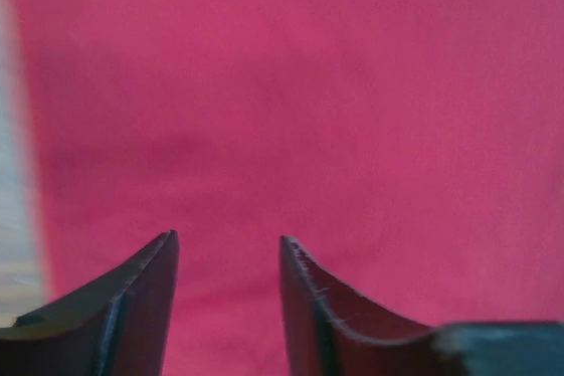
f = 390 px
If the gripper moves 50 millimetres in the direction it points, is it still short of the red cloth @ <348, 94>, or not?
yes
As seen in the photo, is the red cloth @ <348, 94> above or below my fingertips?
above
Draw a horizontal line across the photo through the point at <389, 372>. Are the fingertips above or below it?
above
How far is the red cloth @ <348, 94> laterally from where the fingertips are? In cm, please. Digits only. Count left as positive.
-6.9
